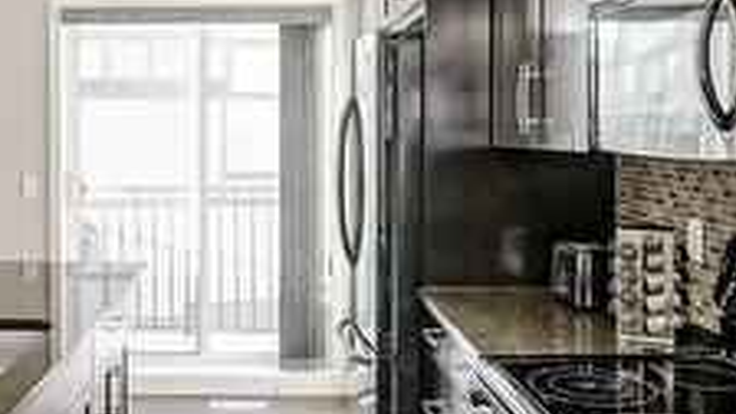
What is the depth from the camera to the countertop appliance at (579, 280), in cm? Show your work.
Edges: (579, 241), (579, 309)
Physical span across the line of sight: about 19.2 cm
Span in pixels = 309 - 241 = 68 px
Focal length: about 980 px
Distance from the camera = focal length * physical span / span in pixels = 980 * 19.2 / 68 = 276.7 cm
